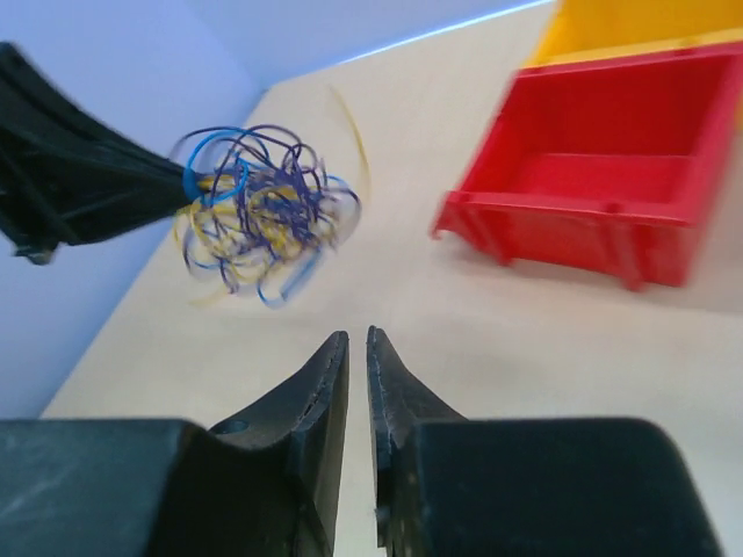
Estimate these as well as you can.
Looking down the gripper's axis, how far ahead of the tips is the red bin seen at (599, 163), in centimeters? Format: JSON Answer: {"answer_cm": 20.2}
Looking down the gripper's axis, how far ahead of the tips is the yellow bin seen at (589, 29), in centimeters? Format: JSON Answer: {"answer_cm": 33.1}
Sideways move to line up with the red bin seen at (599, 163), please. In centimeters, please. Format: JSON Positive means right. Answer: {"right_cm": 17.3}
